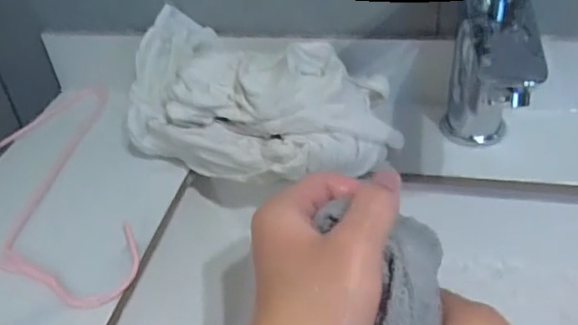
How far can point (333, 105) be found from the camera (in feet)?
1.317

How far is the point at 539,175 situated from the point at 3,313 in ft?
1.381

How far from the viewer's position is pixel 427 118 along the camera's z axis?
49.0cm

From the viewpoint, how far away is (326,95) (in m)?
0.399

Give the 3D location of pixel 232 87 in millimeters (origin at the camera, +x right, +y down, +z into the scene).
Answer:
(-42, -55, 422)

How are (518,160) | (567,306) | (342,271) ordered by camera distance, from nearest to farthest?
1. (342,271)
2. (567,306)
3. (518,160)

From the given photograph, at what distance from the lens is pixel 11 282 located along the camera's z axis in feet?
1.228

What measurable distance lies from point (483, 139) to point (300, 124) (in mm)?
163

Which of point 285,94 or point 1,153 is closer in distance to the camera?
point 285,94

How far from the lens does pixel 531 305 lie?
1.450 ft

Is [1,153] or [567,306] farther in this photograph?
[1,153]

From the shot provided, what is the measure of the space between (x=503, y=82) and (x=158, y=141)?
0.851ft

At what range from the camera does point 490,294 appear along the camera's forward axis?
17.81 inches

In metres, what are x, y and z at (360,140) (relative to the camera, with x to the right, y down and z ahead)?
(0.051, -0.016, 0.414)

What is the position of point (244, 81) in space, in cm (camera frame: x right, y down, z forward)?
(-3.1, -5.7, 40.5)

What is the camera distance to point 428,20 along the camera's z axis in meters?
0.474

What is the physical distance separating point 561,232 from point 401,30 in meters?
0.211

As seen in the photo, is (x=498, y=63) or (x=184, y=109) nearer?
(x=498, y=63)

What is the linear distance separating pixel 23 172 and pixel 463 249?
1.249 feet

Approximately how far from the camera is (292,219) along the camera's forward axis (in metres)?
0.293

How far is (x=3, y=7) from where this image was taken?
554 millimetres

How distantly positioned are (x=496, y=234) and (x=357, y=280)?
25.7 cm

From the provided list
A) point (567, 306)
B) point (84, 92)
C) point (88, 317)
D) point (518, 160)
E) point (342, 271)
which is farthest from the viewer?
point (84, 92)
